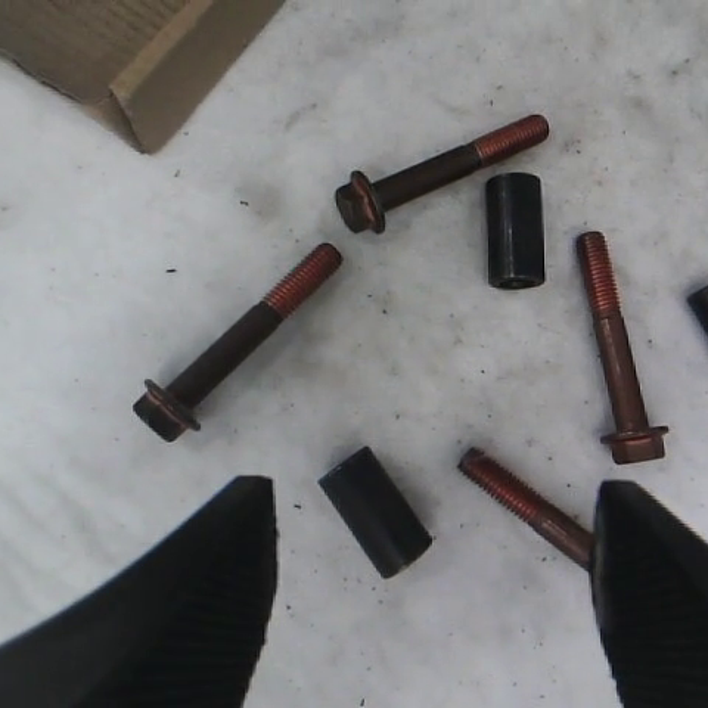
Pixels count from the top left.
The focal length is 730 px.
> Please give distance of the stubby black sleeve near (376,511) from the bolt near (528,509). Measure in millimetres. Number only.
45
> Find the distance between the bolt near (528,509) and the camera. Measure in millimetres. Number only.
213
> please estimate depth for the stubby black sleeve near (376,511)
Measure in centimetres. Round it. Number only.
20
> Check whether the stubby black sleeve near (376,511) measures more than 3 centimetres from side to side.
nope
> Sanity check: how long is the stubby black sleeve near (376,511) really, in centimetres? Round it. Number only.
3
